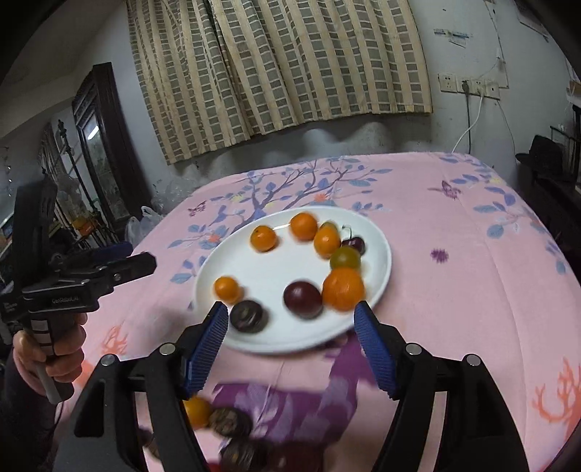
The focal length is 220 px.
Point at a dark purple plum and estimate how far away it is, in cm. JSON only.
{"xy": [302, 300], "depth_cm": 21.4}
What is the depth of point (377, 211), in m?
0.358
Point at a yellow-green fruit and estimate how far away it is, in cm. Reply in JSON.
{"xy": [345, 259], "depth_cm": 24.2}
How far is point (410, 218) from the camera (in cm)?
32.1
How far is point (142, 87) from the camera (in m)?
0.846
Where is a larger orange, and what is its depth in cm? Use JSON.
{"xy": [343, 289], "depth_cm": 20.9}
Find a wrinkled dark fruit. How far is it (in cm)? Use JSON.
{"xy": [249, 316], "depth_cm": 22.4}
